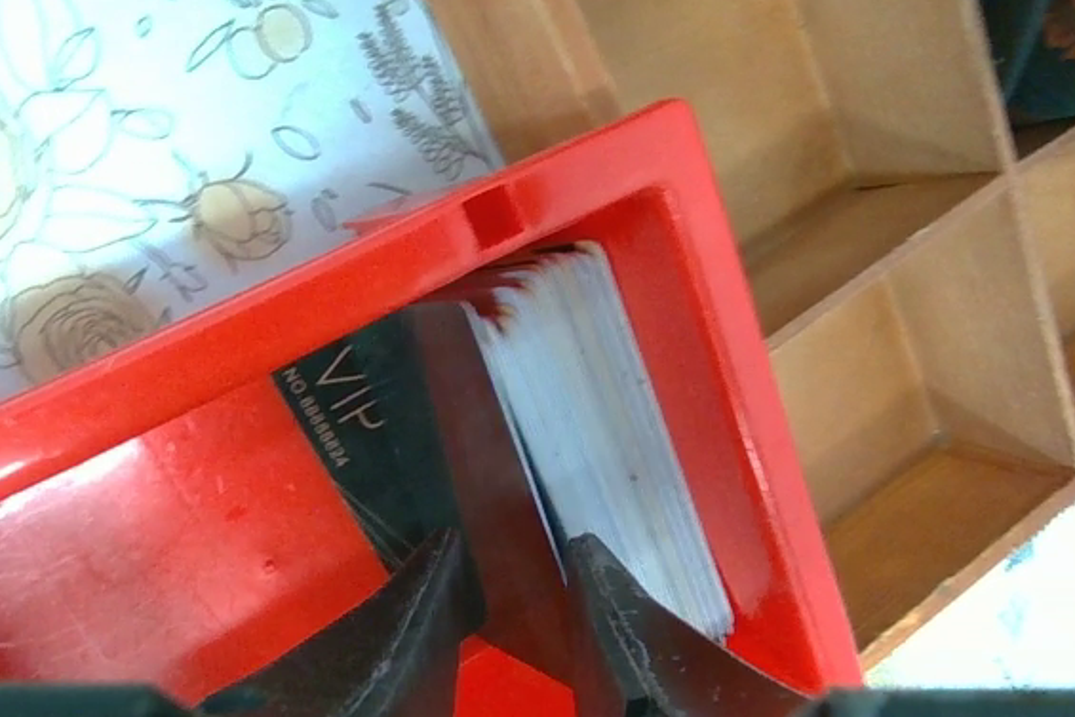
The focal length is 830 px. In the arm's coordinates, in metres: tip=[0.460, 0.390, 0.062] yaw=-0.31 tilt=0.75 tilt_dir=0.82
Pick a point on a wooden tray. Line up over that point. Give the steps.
Wooden tray: at (1022, 284)
Where the gripper would land: (513, 545)
Gap right in the image ≈ 0.135 m
Gap up in the image ≈ 0.044 m
Image right, in the arm's axes = (cos(yaw), sin(yaw)) = (cos(-0.31), sin(-0.31)) = (0.952, -0.305)
Image up, in the arm's axes = (-sin(yaw), cos(yaw)) = (0.305, 0.952)
Move = gap right · image right + gap up · image up = 0.135 · (0.952, -0.305) + 0.044 · (0.305, 0.952) = (0.142, 0.001) m
Goal = tip + move = (0.460, 0.390) + (0.142, 0.001) = (0.602, 0.391) m
Length of the move = √(0.142² + 0.001²) = 0.142 m
Lined up already (within 0.02 m)? 0.142 ≥ 0.02, so no
